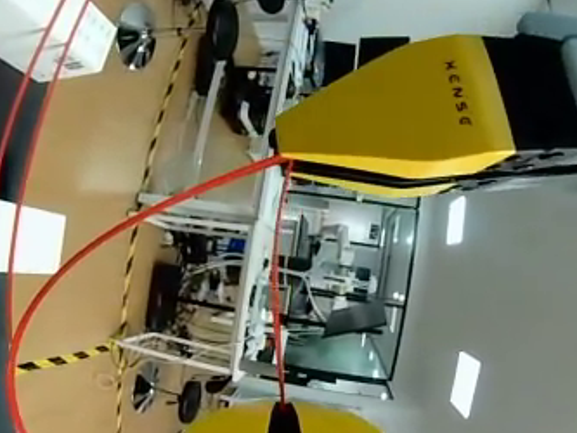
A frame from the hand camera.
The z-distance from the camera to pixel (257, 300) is 174 cm.
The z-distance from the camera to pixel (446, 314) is 413 cm.
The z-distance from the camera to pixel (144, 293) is 211 cm.
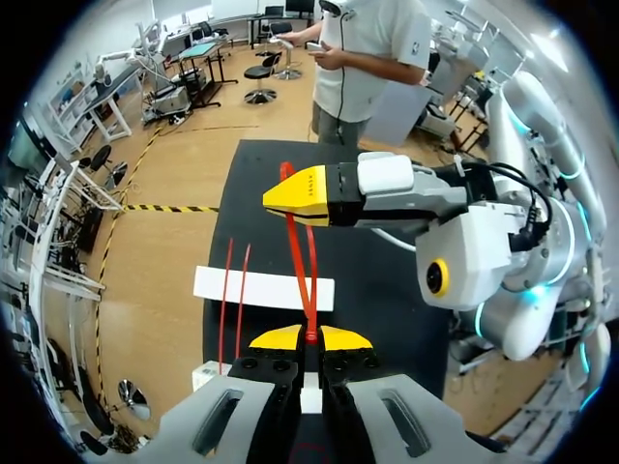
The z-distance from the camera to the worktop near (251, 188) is 56 cm.
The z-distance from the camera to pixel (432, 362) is 45 cm.
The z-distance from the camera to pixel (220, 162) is 149 cm.
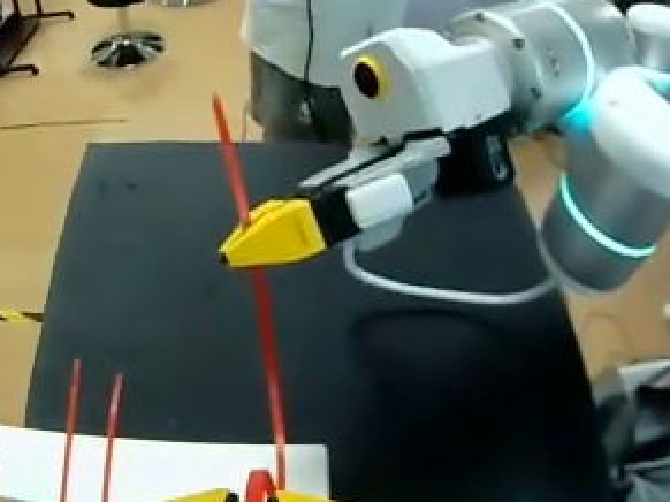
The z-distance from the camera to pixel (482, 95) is 27 cm.
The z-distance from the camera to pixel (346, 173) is 29 cm.
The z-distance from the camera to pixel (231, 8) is 251 cm.
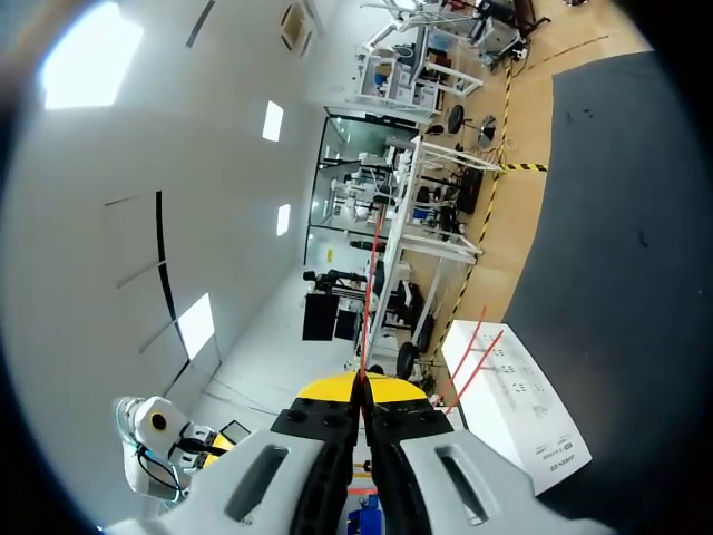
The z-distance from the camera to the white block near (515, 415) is 17 cm.
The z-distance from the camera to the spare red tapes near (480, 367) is 24 cm.
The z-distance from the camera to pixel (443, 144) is 302 cm.
